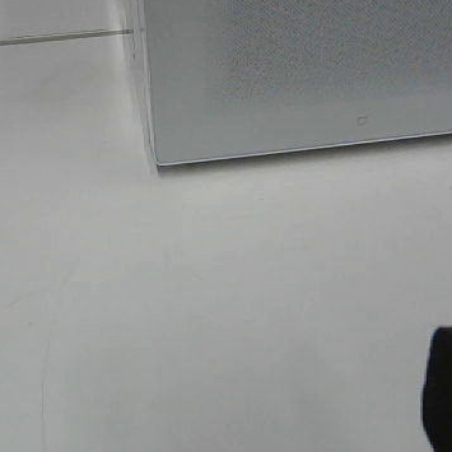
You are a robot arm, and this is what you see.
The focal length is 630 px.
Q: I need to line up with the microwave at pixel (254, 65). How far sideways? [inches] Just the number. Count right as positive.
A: 2.4
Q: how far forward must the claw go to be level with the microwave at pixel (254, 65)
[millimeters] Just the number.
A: 389
